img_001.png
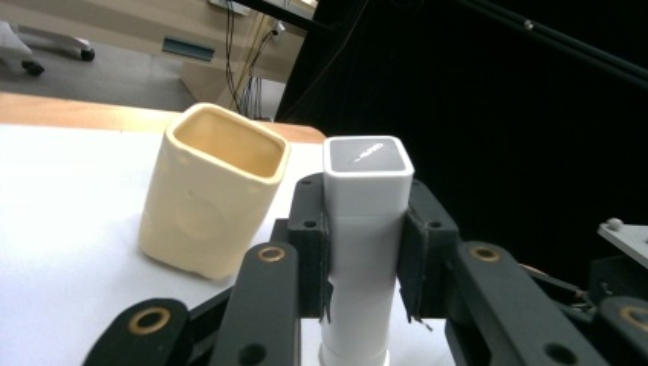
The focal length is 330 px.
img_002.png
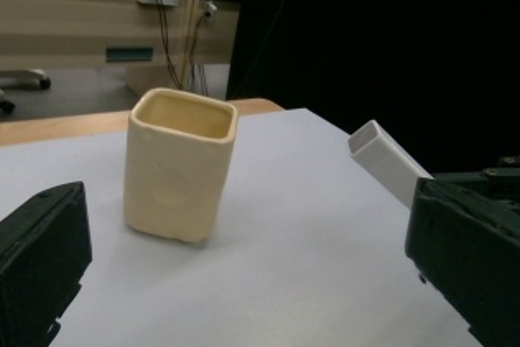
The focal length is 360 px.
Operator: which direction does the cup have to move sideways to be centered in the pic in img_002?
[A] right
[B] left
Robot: A
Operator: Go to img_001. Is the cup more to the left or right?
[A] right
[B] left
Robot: B
